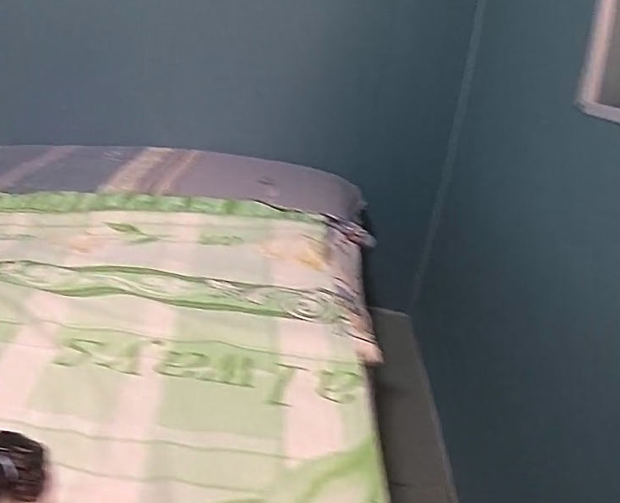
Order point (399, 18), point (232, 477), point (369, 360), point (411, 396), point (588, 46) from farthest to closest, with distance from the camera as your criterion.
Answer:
point (399, 18) > point (411, 396) > point (588, 46) > point (369, 360) > point (232, 477)

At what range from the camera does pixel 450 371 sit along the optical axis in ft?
4.393

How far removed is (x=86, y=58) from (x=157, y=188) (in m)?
0.776

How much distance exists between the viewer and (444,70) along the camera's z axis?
1636 mm

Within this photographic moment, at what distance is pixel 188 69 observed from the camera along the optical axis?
1661 millimetres

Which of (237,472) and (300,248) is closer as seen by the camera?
(237,472)

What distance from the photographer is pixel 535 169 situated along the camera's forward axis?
3.444ft

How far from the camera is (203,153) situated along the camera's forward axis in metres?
1.693

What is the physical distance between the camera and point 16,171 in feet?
4.388

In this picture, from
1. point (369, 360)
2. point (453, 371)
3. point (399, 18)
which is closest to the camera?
point (369, 360)

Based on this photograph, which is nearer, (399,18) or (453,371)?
(453,371)

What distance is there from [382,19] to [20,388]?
1.540 m

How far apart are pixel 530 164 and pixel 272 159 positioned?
914 mm

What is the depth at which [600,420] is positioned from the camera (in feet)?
2.086

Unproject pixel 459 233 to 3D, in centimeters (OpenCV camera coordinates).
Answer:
(43.5, -6.5, 150.1)

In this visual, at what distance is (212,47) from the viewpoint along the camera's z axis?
1633 millimetres

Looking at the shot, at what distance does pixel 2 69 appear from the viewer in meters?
1.633

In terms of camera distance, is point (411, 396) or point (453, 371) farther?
point (411, 396)

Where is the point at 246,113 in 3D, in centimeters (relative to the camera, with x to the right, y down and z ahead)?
(-20.2, -47.2, 171.0)

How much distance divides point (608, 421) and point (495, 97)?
39.26 inches

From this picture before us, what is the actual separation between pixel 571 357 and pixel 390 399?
70.7 centimetres

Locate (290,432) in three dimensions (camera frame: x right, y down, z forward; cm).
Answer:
(-1.7, 17.2, 47.7)

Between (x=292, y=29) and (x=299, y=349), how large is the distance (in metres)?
1.312
